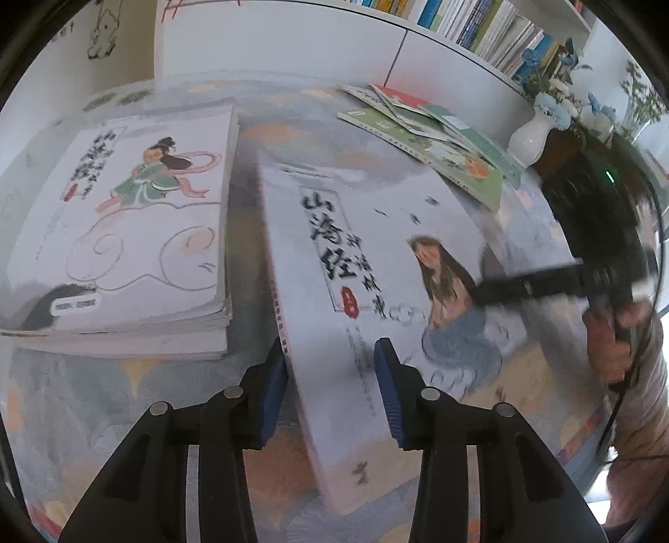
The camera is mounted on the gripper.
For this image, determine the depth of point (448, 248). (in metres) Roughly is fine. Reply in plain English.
The camera sees point (448, 248) at a depth of 0.18m.
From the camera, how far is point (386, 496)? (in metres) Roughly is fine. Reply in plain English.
The distance from the camera to point (386, 496) comes out to 0.09m.
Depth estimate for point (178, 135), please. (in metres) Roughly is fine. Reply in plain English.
Relative to the camera, point (178, 135) sits at a depth of 0.15m.
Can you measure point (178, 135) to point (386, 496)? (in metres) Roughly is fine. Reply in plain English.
Point (178, 135) and point (386, 496) sit about 0.27m from each other.
